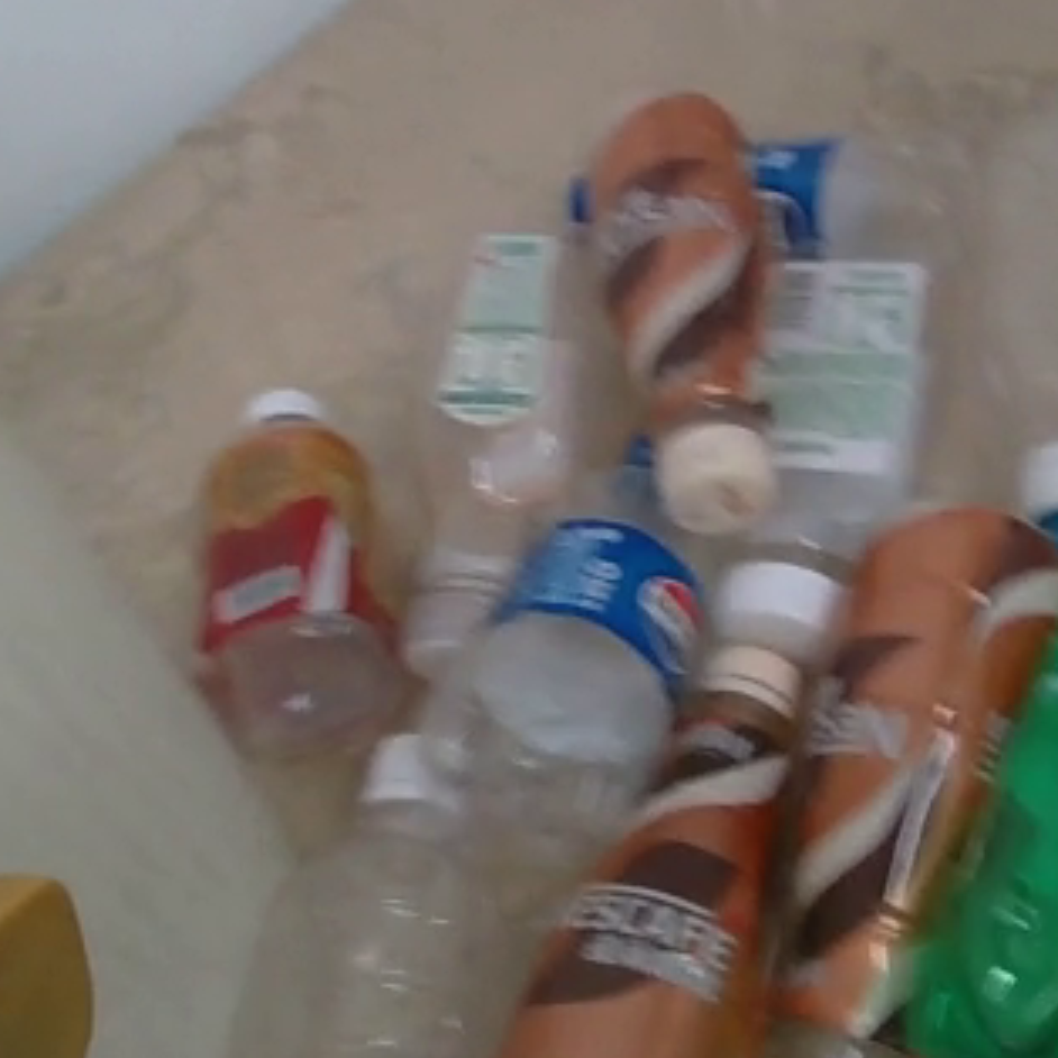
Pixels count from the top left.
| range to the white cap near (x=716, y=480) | 36.7 cm |
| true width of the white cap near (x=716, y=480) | 3.3 cm |
